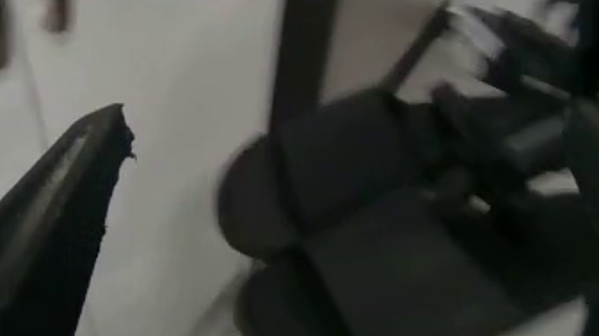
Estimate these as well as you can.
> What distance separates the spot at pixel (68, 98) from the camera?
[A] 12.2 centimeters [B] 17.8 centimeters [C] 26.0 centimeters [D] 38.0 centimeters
D
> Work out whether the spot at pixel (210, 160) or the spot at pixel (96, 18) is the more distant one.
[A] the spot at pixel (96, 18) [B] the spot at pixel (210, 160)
B
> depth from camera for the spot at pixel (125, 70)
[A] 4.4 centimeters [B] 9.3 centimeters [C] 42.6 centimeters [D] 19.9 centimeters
C
